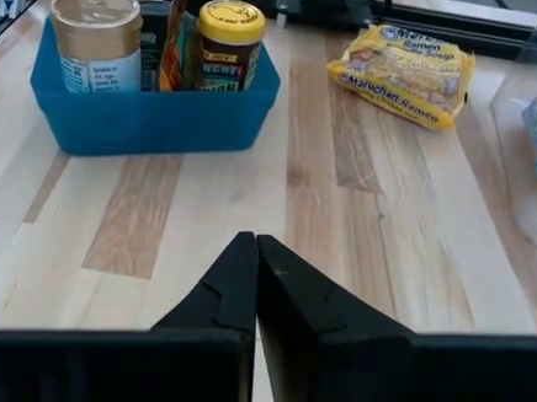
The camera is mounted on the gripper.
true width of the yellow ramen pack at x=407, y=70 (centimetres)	12.8
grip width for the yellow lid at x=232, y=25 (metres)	0.045
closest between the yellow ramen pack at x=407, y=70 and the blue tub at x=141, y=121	blue tub
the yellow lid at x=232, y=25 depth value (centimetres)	27.7
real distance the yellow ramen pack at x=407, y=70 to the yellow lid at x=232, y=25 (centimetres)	21.6
